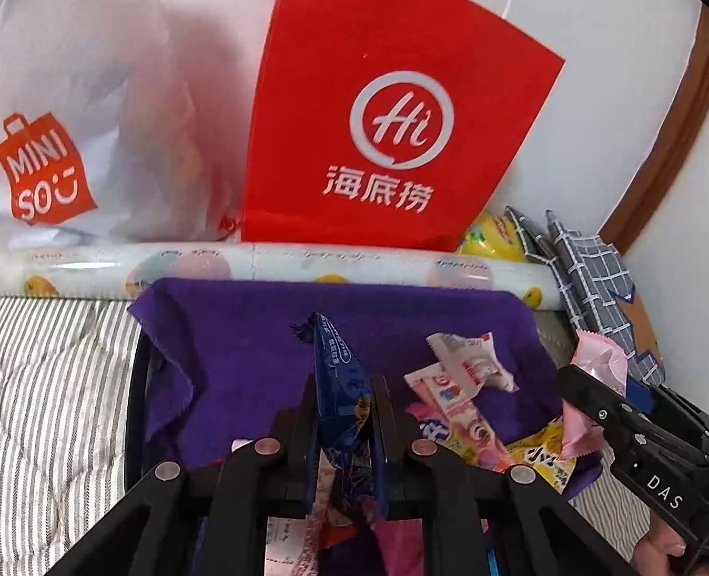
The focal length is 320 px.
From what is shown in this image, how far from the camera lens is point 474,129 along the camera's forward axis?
236 millimetres

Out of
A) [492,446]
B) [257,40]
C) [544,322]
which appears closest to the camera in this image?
[492,446]

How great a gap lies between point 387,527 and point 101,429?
0.18m

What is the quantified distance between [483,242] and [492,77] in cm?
20.2

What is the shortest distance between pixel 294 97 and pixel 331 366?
0.19 meters

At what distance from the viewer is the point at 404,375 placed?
0.23 metres

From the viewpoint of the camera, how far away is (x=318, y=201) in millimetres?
269

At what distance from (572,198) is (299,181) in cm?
48.9

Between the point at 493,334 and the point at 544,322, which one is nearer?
the point at 493,334

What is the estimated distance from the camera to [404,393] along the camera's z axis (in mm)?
227

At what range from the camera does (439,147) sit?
246mm

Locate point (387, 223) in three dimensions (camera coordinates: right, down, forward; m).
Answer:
(0.031, -0.060, 0.295)

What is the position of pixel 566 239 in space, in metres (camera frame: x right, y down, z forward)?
(0.265, -0.064, 0.341)

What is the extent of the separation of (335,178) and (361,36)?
11.9 centimetres

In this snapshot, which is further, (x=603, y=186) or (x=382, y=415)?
(x=603, y=186)

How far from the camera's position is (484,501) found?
0.06m

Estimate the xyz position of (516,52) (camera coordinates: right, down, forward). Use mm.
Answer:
(128, -186, 181)

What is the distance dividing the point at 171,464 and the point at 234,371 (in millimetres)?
145

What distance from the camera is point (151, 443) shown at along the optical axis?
13.6cm

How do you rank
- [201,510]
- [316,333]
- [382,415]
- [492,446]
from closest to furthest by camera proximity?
[201,510] < [382,415] < [316,333] < [492,446]

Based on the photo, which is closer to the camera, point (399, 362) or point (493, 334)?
point (399, 362)

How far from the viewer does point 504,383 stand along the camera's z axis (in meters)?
0.24

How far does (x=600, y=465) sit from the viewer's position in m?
0.18
